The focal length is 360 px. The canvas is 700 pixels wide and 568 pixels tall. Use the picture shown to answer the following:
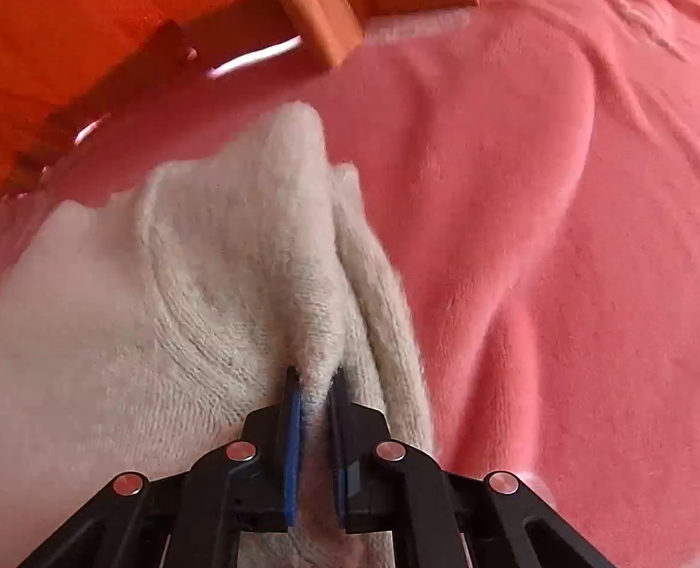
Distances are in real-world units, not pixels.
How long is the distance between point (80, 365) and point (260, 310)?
92 millimetres

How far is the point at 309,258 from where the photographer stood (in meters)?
0.123

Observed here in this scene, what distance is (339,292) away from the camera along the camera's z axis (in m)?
0.120

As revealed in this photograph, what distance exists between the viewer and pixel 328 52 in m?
0.259

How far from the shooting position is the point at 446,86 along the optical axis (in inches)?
8.14

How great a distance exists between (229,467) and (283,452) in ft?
0.043

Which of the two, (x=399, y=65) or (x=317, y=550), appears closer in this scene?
(x=317, y=550)

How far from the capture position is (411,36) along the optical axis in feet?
0.837

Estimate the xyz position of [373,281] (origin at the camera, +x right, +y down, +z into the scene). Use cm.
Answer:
(0.8, -0.1, 12.6)

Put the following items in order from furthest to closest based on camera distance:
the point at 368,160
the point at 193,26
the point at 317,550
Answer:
the point at 193,26 → the point at 368,160 → the point at 317,550

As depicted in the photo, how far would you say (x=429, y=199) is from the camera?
0.168m

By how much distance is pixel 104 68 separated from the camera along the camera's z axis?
1.047 feet

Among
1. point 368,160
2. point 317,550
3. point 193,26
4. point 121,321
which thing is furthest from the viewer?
point 193,26

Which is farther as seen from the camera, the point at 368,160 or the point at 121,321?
the point at 368,160

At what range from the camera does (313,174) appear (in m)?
0.140

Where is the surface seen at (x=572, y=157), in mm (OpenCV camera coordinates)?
(117, -66, 157)

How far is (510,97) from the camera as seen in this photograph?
0.604ft

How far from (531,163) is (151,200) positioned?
193mm

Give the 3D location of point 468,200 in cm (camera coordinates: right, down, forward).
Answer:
(5.6, -3.9, 16.1)

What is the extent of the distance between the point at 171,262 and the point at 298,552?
0.122m

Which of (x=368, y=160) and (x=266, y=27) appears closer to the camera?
(x=368, y=160)

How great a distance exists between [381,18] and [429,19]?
0.182 ft

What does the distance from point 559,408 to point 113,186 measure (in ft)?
1.256
